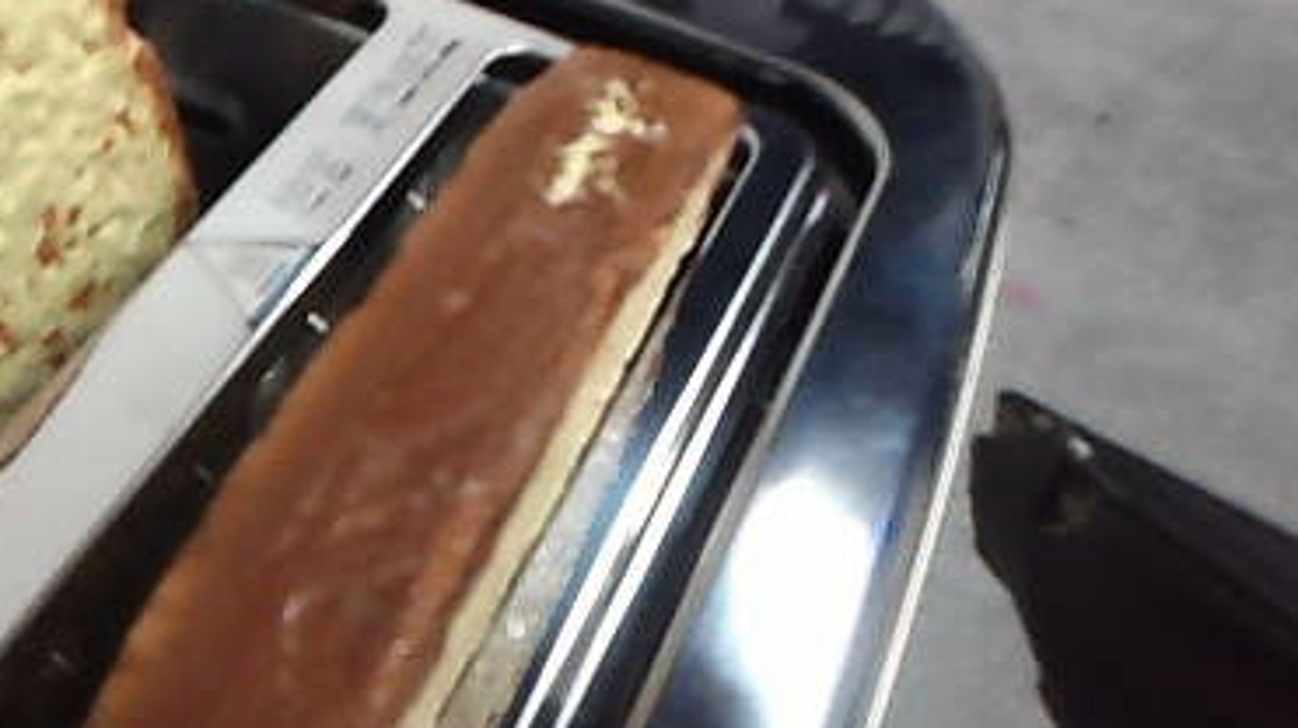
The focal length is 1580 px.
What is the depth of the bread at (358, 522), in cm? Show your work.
Actual size: about 2.1 cm
Endpoints: (241, 458), (499, 599)
Size in pixels = sqrt((499 - 241)^2 + (599 - 458)^2) = 294 px
Depth = focal length * actual size / size in pixels = 1580 * 2.1 / 294 = 11.3 cm
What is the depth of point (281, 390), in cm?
17.5
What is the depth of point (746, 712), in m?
0.145
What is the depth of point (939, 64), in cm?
21.9
